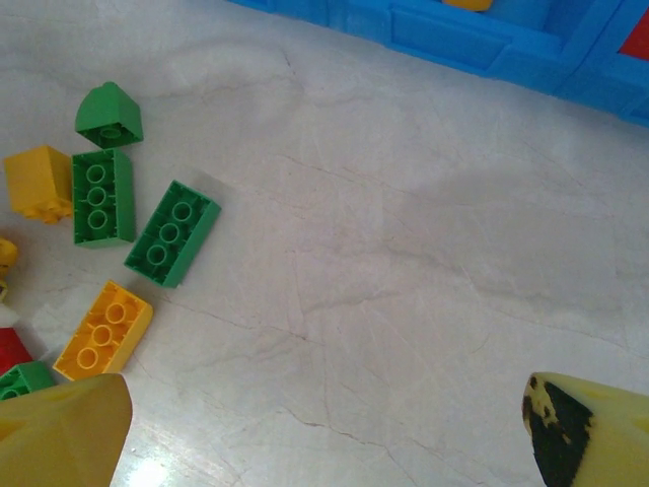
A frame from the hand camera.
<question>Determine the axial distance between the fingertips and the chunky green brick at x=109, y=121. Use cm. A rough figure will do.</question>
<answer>20 cm</answer>
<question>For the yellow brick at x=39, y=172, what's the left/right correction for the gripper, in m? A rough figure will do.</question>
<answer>0.19 m left</answer>
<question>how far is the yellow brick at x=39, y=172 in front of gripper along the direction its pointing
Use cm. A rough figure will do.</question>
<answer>18 cm</answer>
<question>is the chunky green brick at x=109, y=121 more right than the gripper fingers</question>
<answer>No</answer>
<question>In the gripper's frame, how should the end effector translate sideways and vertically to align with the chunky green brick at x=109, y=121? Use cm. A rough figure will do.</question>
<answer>14 cm left and 3 cm up</answer>
